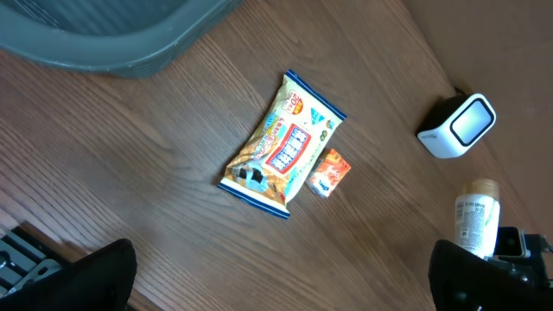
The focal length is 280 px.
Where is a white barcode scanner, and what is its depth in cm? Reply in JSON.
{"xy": [460, 120], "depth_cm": 54.9}
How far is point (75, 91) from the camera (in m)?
0.38
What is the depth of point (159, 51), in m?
0.30
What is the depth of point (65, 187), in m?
0.38
